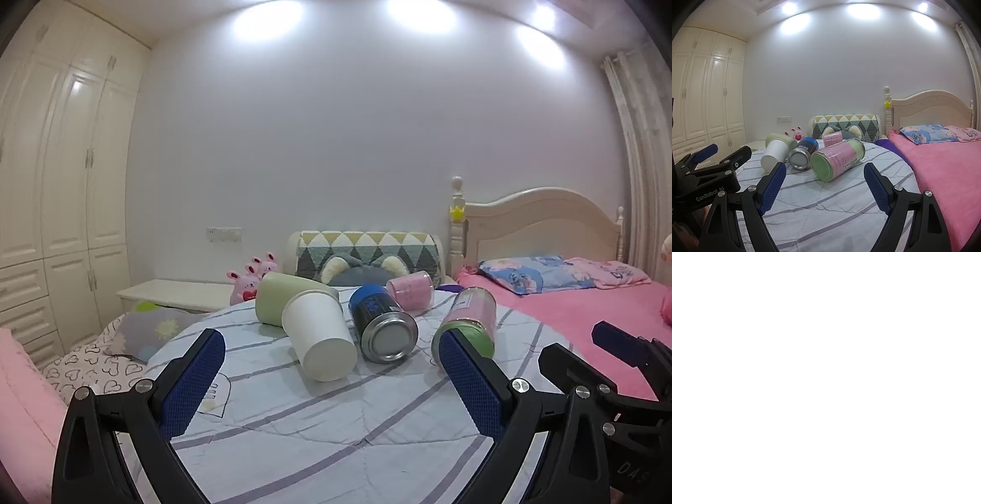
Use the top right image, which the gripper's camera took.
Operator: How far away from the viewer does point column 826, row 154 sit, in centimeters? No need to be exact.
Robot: About 22cm.
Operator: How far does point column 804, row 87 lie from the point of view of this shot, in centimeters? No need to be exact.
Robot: About 138cm.
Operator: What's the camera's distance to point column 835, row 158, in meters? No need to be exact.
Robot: About 0.23m.
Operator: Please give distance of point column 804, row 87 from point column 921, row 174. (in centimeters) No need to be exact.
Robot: About 142cm.
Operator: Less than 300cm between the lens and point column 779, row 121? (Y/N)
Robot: Y.
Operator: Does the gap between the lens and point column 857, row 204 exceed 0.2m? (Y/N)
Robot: N.
